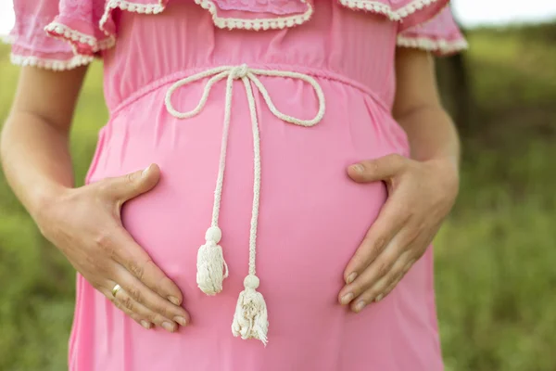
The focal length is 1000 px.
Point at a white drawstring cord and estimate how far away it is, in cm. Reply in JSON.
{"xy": [212, 250], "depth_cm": 115.3}
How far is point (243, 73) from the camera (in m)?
1.236
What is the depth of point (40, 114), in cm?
138.9
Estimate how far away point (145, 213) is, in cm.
122.1
